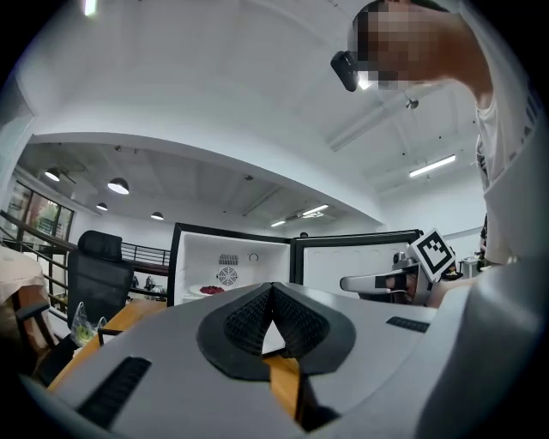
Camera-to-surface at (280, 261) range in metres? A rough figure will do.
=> The depth is 0.5 meters.
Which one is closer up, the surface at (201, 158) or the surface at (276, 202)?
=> That would be the surface at (201, 158).
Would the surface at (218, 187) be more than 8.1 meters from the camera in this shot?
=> No
